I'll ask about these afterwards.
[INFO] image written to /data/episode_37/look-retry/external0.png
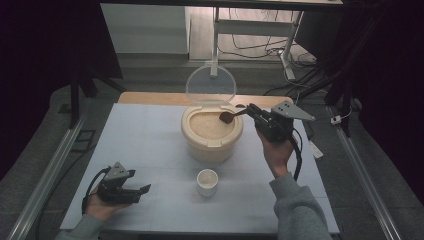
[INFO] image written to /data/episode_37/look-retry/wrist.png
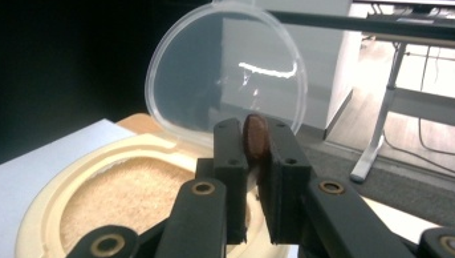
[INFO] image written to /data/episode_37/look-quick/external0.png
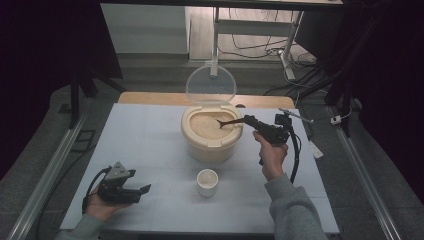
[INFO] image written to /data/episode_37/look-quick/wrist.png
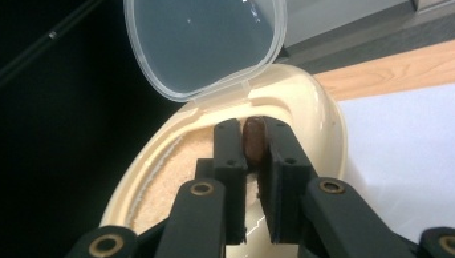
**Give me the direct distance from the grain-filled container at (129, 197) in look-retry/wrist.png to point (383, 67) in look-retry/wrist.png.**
3.42 meters

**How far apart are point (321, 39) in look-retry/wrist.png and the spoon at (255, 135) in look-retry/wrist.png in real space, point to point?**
1.71 meters

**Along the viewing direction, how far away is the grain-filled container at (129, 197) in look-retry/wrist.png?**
0.24 meters

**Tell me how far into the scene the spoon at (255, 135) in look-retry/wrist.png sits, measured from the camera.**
0.10 meters

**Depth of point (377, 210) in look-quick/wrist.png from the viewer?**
0.25 meters

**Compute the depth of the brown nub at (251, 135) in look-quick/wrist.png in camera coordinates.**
0.10 meters

